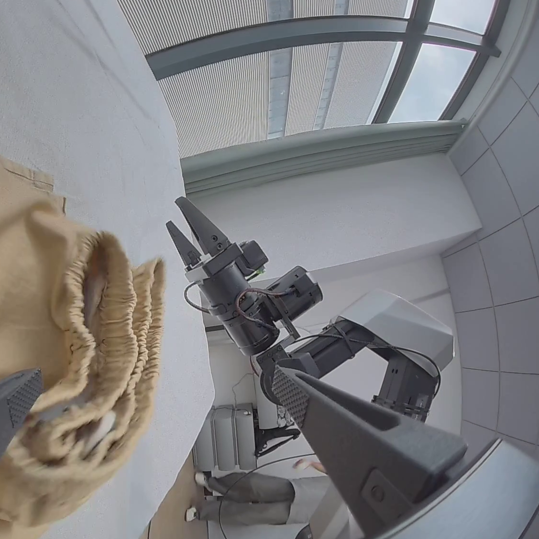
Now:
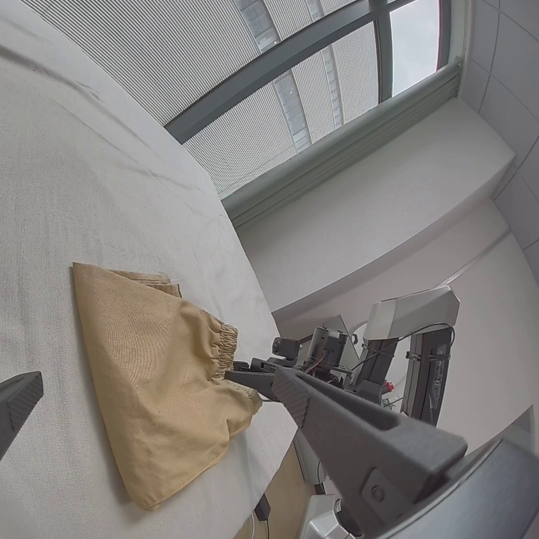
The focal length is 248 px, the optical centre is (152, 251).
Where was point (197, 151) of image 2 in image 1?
[168, 94]
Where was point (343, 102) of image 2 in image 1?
[331, 105]
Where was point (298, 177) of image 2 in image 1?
[260, 164]
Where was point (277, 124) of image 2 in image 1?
[259, 100]
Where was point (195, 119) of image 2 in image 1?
[176, 59]
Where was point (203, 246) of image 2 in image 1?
[138, 182]
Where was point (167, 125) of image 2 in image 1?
[146, 54]
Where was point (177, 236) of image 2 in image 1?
[102, 147]
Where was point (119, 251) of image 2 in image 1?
out of view
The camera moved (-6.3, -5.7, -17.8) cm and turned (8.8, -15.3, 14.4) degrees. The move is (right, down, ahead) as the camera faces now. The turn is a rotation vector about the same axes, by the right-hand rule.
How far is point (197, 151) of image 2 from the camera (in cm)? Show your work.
In image 1: (168, 94)
Lens distortion: too large to triangulate
Estimated depth ~ 148.4 cm
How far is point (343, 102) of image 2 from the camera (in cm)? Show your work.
In image 1: (331, 105)
Lens distortion: too large to triangulate
Estimated depth ~ 128.2 cm
